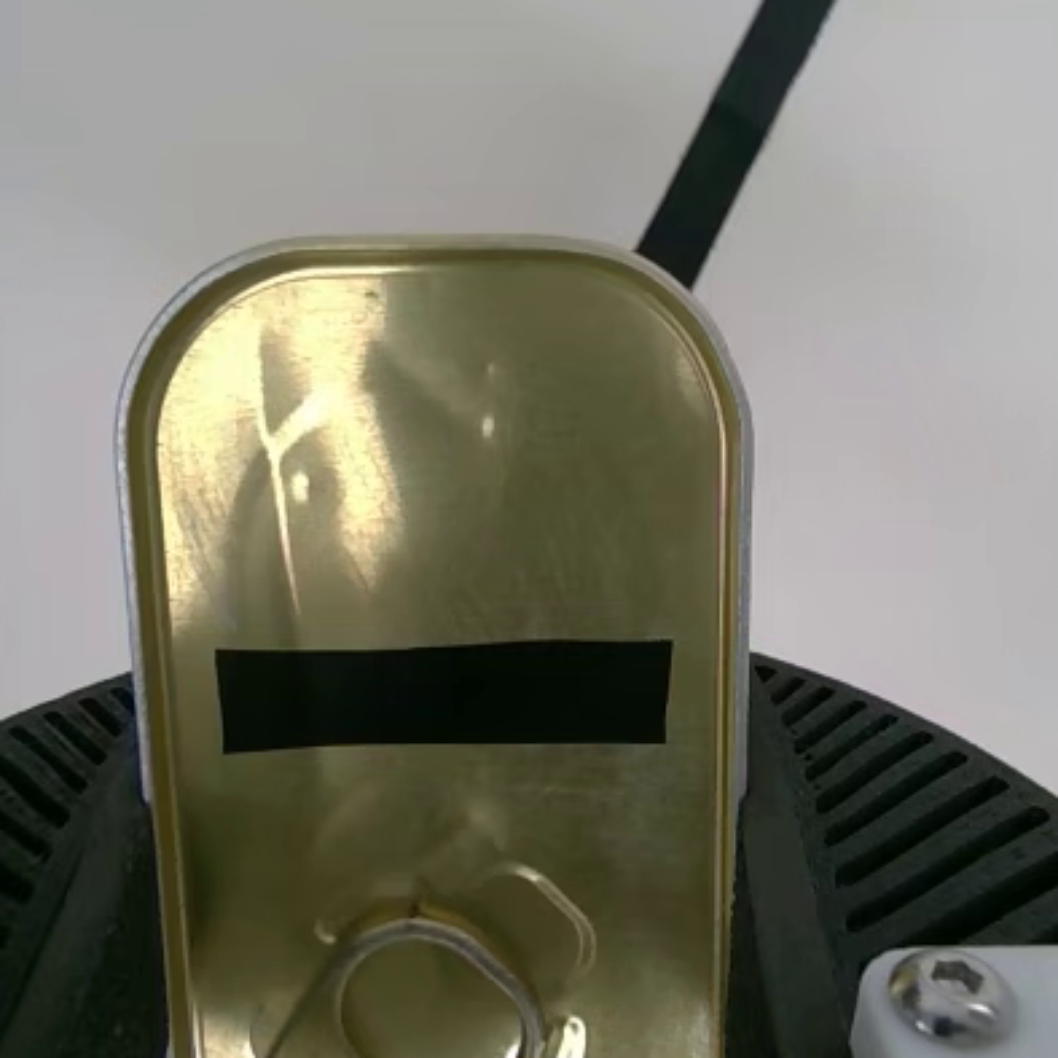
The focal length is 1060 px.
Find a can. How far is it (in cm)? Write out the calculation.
Position in the image: (433, 473)
Edge pixels: (143, 749), (742, 749)
Apparent size = 742 - 143 = 599 px
True size ~ 5.2 cm
Distance from the camera = focal length * true size / apparent size = 1060 * 5.2 / 599 = 9.2 cm
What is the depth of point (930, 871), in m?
0.08
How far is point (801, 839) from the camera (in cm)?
8.6
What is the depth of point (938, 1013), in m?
0.06
